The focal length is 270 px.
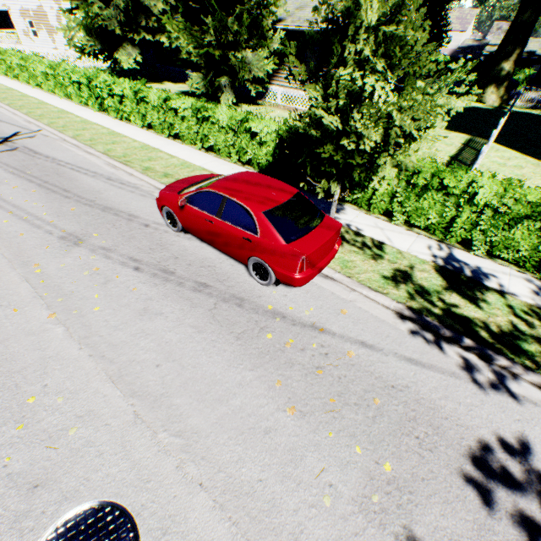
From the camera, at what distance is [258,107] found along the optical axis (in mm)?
19266

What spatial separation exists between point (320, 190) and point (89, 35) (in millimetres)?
23744

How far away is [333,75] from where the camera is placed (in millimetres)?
4625

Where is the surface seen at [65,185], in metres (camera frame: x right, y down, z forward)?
(-6.67, -2.76, 8.80)

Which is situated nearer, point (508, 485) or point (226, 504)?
point (226, 504)

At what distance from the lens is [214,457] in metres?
3.48

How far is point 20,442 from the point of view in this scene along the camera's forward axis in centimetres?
348

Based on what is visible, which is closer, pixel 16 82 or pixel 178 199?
pixel 178 199

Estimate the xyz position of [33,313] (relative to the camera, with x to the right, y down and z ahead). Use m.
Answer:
(-4.37, 0.79, 4.98)

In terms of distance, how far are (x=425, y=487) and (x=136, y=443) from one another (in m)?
3.73

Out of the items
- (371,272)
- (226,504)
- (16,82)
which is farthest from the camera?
(16,82)

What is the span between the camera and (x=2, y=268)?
5.80 meters

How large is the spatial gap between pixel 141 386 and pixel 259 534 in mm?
2440

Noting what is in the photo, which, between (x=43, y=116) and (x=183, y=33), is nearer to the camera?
(x=43, y=116)

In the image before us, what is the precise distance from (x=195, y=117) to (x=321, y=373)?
36.6ft

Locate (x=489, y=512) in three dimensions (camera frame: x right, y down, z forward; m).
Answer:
(2.61, 2.90, 3.24)

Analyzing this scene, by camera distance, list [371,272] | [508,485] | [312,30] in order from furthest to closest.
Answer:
[371,272], [312,30], [508,485]

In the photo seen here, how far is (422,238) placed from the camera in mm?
7504

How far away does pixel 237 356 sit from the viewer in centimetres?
458

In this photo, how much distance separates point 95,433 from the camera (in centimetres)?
360

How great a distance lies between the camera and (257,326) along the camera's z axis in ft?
16.6

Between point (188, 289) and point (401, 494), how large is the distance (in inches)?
185

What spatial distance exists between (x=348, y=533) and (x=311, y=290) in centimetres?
381
